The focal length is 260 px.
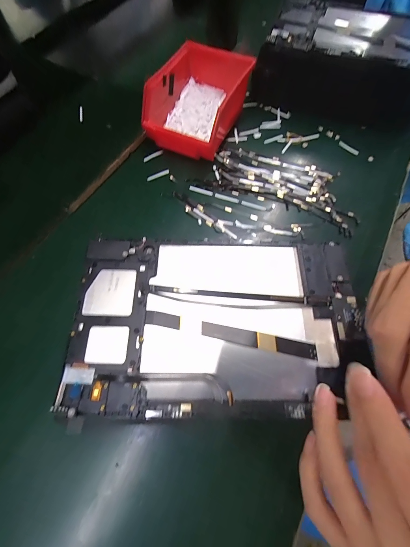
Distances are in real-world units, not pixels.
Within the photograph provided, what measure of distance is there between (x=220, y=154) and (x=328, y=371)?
0.306 meters

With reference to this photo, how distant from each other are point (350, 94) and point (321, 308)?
331mm

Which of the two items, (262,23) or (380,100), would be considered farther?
(262,23)

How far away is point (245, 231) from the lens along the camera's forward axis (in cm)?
31.8

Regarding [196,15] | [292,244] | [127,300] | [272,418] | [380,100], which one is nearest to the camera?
[272,418]

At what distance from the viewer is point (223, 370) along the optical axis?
0.667 feet

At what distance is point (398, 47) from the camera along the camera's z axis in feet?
1.132

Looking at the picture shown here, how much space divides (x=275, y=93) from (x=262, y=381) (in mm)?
414

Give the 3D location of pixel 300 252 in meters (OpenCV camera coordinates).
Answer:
(0.090, -0.020, 0.243)

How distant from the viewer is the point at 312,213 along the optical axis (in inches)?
12.96

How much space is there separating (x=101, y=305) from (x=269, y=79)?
15.84 inches

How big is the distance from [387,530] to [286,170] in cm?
35.4

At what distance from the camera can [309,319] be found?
0.223 metres

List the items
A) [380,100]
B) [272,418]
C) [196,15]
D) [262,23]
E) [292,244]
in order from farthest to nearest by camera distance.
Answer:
[196,15] > [262,23] > [380,100] > [292,244] > [272,418]

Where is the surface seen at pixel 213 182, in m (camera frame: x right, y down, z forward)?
(0.011, -0.122, 0.347)

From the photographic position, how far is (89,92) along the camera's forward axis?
42.1 centimetres

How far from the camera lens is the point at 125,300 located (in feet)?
0.729

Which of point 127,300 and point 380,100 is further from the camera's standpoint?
point 380,100

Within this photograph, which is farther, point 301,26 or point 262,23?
point 262,23

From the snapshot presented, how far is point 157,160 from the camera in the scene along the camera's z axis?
1.208 feet

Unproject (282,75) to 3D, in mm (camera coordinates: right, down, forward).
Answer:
(112, -288, 377)

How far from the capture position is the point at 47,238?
12.74 inches

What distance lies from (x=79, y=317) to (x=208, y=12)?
0.578m
